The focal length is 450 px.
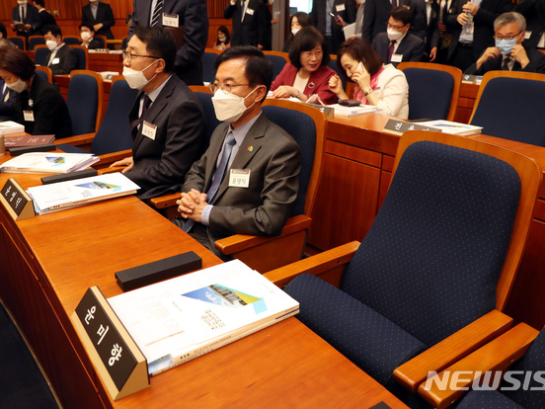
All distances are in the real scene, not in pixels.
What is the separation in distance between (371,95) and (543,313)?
1.64 metres

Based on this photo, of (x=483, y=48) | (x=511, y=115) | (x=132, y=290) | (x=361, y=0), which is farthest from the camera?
(x=361, y=0)

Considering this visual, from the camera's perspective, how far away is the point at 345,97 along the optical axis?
119 inches

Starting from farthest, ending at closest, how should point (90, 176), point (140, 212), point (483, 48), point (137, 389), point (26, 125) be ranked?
point (483, 48) → point (26, 125) → point (90, 176) → point (140, 212) → point (137, 389)

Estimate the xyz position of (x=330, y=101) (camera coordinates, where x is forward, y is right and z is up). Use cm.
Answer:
(305, 39, 70)

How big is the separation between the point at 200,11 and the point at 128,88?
0.68 meters

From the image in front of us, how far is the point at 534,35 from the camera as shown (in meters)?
4.11

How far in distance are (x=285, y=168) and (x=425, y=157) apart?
1.59 ft

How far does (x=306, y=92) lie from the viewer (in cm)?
309

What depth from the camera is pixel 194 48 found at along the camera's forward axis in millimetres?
2797

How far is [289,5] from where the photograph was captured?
24.6 ft

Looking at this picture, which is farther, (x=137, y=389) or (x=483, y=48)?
(x=483, y=48)

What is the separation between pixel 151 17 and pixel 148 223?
1.94 metres

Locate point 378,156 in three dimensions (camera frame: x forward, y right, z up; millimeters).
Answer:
(2092, 490, 222)

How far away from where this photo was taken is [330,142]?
2.31 metres

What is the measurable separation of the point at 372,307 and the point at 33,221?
1067mm

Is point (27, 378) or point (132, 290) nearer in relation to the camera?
point (132, 290)

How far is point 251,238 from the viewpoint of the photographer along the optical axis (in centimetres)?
148

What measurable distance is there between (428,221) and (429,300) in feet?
0.68

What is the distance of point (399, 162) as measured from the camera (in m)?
1.30

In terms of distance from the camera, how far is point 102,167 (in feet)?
7.83

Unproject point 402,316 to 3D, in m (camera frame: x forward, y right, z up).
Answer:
(1.24, 0.36, -0.31)

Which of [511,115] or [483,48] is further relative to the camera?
[483,48]
